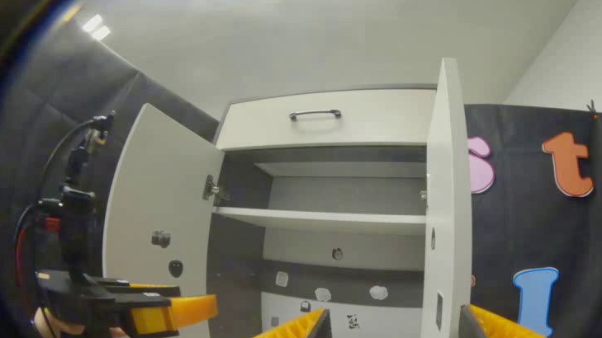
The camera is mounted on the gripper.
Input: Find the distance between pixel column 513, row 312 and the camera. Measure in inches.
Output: 19.1 in
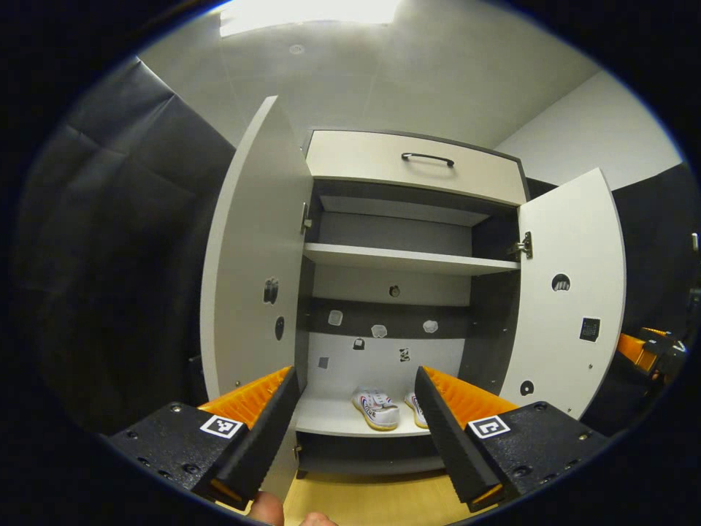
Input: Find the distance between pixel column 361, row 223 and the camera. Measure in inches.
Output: 27.4 in
